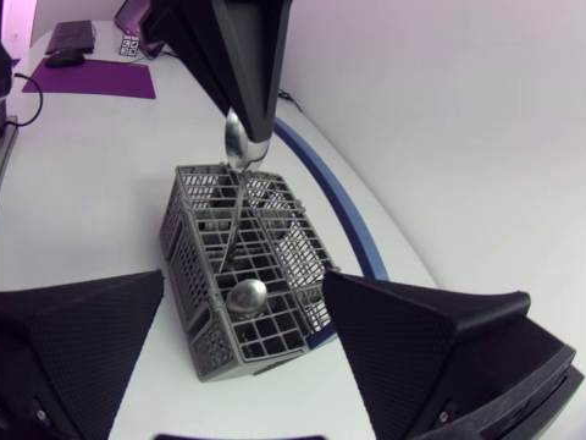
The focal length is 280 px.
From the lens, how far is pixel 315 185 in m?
0.67

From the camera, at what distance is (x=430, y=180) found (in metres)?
0.69

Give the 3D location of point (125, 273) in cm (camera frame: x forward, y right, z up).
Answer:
(28.5, -19.8, -6.7)

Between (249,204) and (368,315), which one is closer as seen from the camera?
(368,315)

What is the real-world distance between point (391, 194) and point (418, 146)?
165mm

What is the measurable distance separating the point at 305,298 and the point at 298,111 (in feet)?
2.94

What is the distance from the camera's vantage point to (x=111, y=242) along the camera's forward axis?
0.30 metres

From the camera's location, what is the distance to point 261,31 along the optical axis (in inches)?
4.16

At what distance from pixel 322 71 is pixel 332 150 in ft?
1.04

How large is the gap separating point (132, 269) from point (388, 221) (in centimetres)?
65.6

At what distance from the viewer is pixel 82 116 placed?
0.41 m

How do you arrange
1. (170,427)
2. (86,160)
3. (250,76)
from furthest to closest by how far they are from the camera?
1. (86,160)
2. (170,427)
3. (250,76)

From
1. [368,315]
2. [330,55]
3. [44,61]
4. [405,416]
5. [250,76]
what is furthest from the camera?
[330,55]

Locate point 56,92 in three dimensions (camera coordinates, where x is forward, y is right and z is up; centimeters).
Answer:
(40.4, -51.8, 28.8)

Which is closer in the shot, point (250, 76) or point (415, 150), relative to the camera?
point (250, 76)

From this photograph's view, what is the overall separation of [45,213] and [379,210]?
0.76 metres

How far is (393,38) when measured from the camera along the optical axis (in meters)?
0.69

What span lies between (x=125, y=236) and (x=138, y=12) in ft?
3.60

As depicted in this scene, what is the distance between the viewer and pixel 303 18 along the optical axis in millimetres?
935

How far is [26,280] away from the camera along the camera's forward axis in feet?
0.65

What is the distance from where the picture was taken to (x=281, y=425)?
261 millimetres

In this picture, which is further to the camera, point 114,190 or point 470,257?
point 470,257

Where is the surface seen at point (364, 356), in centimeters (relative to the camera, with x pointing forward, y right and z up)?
(8.4, 2.5, -4.5)
